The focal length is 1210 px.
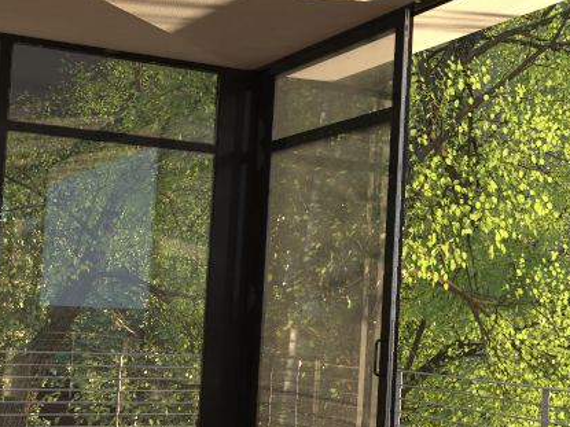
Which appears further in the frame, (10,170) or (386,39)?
(10,170)

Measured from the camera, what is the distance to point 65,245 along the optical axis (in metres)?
6.79

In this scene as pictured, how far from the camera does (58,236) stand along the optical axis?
6.78m

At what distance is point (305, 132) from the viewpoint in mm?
6450

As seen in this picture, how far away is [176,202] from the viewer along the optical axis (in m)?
7.02

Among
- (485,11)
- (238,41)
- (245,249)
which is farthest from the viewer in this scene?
(245,249)

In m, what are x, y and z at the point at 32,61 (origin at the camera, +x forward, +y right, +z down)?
(6.78, -1.30, -0.80)

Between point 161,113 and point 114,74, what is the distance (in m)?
0.32

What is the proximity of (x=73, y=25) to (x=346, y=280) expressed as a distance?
175cm

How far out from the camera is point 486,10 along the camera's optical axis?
5778 millimetres

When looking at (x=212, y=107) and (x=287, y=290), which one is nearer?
(x=287, y=290)

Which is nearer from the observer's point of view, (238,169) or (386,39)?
(386,39)

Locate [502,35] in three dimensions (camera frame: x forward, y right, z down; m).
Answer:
(12.62, 2.26, -1.88)

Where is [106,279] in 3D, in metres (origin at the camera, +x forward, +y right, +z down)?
(6.86, -0.94, 0.36)

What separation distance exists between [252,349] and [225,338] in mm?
167

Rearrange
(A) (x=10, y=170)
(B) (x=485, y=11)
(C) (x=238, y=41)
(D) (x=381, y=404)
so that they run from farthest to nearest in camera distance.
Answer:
1. (A) (x=10, y=170)
2. (C) (x=238, y=41)
3. (B) (x=485, y=11)
4. (D) (x=381, y=404)

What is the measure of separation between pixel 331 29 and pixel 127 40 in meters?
1.08

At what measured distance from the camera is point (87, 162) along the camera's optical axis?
685 centimetres

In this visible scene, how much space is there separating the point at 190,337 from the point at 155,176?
914 mm

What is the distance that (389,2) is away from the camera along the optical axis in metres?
5.37

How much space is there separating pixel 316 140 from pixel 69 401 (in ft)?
6.32

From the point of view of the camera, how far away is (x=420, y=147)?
40.0 ft

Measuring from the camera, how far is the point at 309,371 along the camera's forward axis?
6159 millimetres
